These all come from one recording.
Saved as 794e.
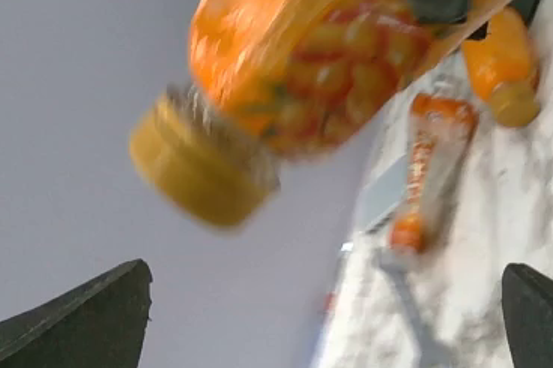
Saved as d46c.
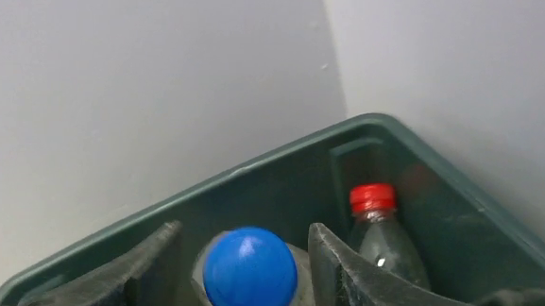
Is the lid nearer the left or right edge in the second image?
right
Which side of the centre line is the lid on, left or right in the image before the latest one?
left
